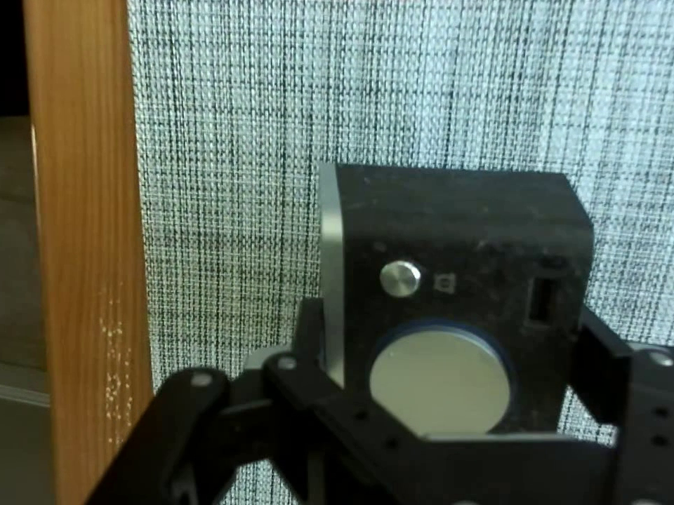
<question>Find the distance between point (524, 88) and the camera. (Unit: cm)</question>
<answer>About 20.4 cm.</answer>
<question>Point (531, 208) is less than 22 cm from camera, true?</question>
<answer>Yes.</answer>
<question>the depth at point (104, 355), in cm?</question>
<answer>About 26.9 cm.</answer>
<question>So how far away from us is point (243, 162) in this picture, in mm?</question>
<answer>About 226 mm.</answer>
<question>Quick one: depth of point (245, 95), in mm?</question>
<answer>About 217 mm.</answer>
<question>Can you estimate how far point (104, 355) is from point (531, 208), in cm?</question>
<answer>About 22.4 cm.</answer>
